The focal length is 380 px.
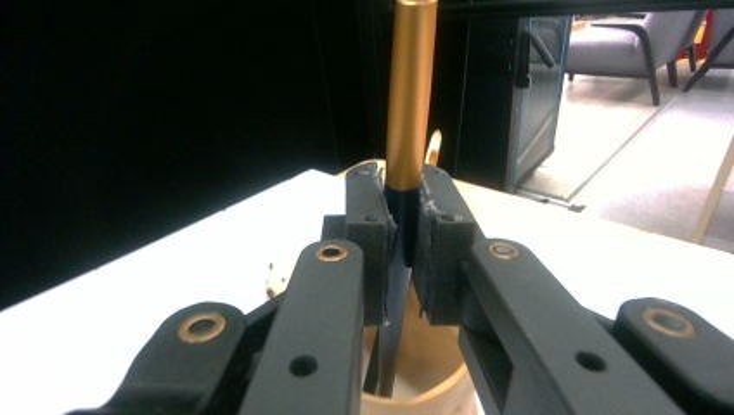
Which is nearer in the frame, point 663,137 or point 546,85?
point 546,85

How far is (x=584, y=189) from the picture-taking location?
1.75 m

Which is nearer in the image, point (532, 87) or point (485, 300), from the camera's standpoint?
point (485, 300)

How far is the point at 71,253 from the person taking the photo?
2.779 ft

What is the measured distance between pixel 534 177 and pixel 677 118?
1.28 metres

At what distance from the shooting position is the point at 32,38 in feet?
2.24

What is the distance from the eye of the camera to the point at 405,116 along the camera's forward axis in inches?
3.56

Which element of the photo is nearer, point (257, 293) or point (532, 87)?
point (257, 293)

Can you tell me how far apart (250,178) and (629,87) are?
3321 millimetres

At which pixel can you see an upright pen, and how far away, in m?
(411,104), 0.089 m

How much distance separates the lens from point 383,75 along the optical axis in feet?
4.00

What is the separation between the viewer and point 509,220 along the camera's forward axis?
0.35 m

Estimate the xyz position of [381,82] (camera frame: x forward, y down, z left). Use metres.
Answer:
(1.226, -0.408, -0.049)

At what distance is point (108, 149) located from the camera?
81.7 cm

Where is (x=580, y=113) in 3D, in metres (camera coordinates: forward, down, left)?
(2.655, -0.666, -1.520)

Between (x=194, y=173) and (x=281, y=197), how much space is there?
657mm

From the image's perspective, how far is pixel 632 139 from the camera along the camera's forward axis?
2163mm

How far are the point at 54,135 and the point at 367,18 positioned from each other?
0.85 meters
